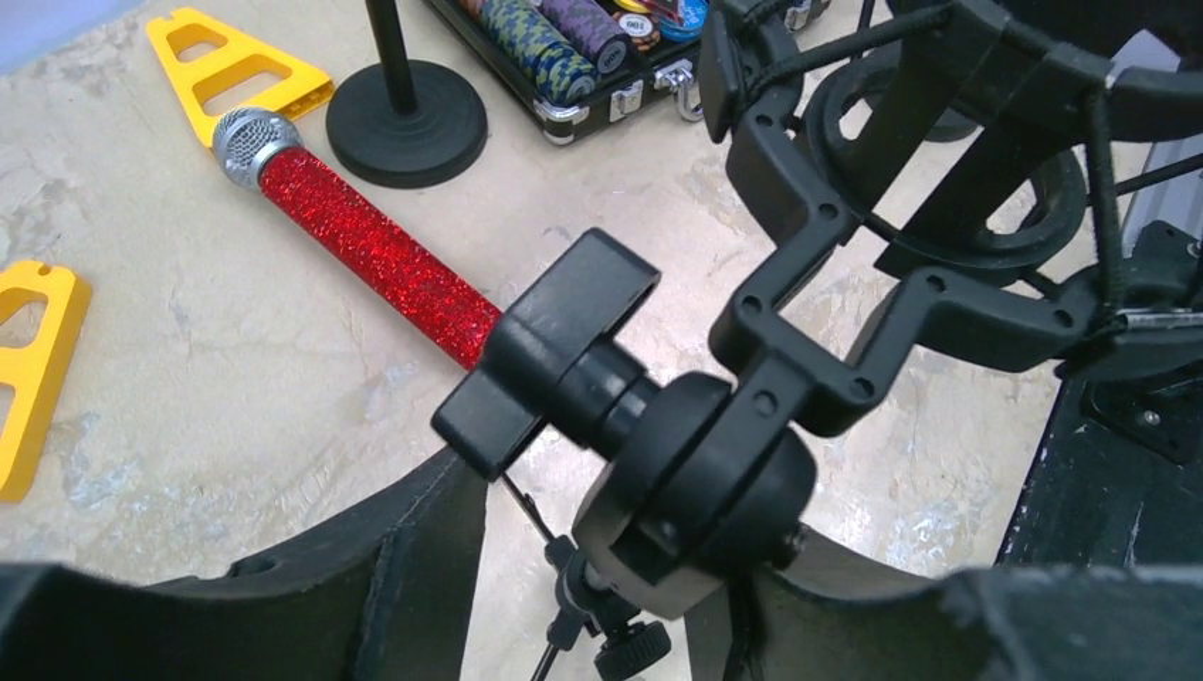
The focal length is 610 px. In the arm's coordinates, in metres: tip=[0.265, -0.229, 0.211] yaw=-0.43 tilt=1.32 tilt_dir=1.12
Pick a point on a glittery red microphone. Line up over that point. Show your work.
Glittery red microphone: pixel (268, 163)
Spot straight below the gripper: (578, 445)
Offset right in the image ≈ -0.183 m
Offset up in the image ≈ 0.216 m
Image right, in the arm's axes = (cos(yaw), sin(yaw)) = (cos(-0.43), sin(-0.43)) = (0.909, -0.417)
Image up, in the arm's axes = (-sin(yaw), cos(yaw)) = (0.417, 0.909)
Move = offset right * image right + offset up * image up = -0.183 * (0.909, -0.417) + 0.216 * (0.417, 0.909) = (-0.076, 0.273) m
Target = tip + move = (0.265, -0.229) + (-0.076, 0.273) = (0.189, 0.044) m
Distance to move = sqrt((-0.076)^2 + 0.273^2) = 0.283 m
Lined up before the move (within 0.02 m)? 0.283 >= 0.02, so no
